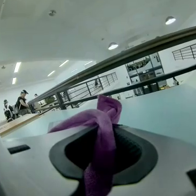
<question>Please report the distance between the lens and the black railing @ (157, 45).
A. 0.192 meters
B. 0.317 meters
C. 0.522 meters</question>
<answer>B</answer>
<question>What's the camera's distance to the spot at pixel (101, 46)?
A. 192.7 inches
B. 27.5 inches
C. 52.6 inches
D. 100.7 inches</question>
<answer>A</answer>
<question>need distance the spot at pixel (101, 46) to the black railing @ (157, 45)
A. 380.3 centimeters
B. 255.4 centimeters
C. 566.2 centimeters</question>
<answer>C</answer>
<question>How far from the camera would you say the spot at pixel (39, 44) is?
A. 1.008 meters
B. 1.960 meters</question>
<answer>B</answer>
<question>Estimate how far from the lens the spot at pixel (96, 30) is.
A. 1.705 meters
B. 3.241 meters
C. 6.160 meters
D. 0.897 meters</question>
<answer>B</answer>
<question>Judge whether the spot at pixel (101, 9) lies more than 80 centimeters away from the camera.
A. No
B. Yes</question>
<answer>B</answer>
